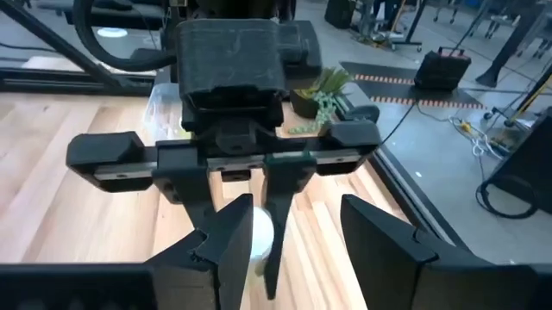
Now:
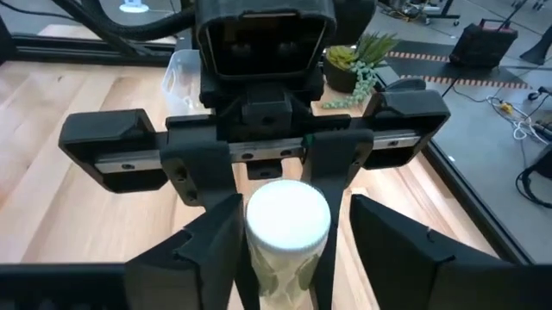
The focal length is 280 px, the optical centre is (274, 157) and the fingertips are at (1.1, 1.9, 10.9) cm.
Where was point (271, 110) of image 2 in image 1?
[238, 141]
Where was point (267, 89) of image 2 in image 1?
[237, 124]
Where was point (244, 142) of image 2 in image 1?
[219, 158]
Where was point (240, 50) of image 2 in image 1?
[213, 98]
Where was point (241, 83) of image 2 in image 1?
[215, 116]
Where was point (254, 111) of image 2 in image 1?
[225, 142]
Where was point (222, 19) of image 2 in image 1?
[199, 91]
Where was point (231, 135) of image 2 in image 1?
[208, 153]
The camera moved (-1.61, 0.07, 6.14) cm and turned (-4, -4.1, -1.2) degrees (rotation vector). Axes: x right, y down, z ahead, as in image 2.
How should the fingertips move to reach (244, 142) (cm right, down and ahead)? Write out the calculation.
In image 1: (219, 158)
Lens distortion: too large to triangulate
Estimated depth ≈ 14.8 cm
Right of the camera = (x - centre x) * depth / focal length = (244 - 274) * 14.8 / 280 = -1.6 cm
Down from the camera = (y - centre y) * depth / focal length = (142 - 157) * 14.8 / 280 = -0.8 cm
Offset = (right, down, depth) - fingertips = (-1.6, -0.8, 14.8) - (1.1, 1.9, 10.9) = (-2.7, -2.7, 3.9) cm
Between the fingers? no
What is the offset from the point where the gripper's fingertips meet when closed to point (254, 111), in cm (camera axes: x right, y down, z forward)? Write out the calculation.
In image 1: (225, 142)
Lens distortion: small, but there's too little parallax to triangulate reliably
Estimated depth ≈ 13.2 cm
Right of the camera = (x - centre x) * depth / focal length = (254 - 274) * 13.2 / 280 = -0.9 cm
Down from the camera = (y - centre y) * depth / focal length = (111 - 157) * 13.2 / 280 = -2.2 cm
Offset = (right, down, depth) - fingertips = (-0.9, -2.2, 13.2) - (1.1, 1.9, 10.9) = (-2.0, -4.1, 2.3) cm
Between the fingers? no
